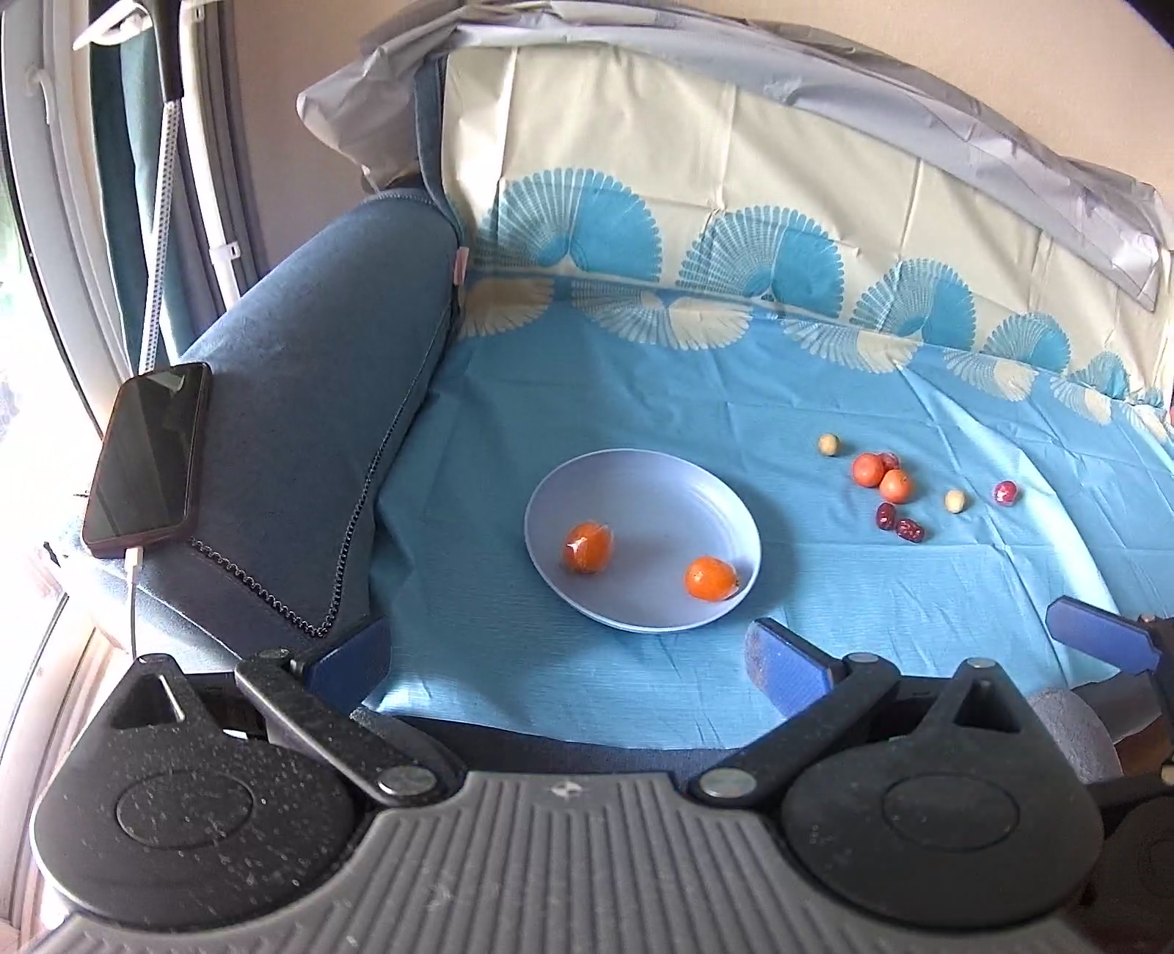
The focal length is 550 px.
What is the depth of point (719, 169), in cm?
65.1
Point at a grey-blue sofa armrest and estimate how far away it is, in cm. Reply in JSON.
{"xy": [309, 412], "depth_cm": 36.6}
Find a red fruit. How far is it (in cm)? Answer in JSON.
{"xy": [1006, 492], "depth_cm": 51.0}
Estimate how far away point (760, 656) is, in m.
0.127
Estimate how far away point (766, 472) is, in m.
0.540
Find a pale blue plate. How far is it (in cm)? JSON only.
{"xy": [661, 485], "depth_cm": 50.1}
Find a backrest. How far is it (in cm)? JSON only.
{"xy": [734, 191], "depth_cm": 66.7}
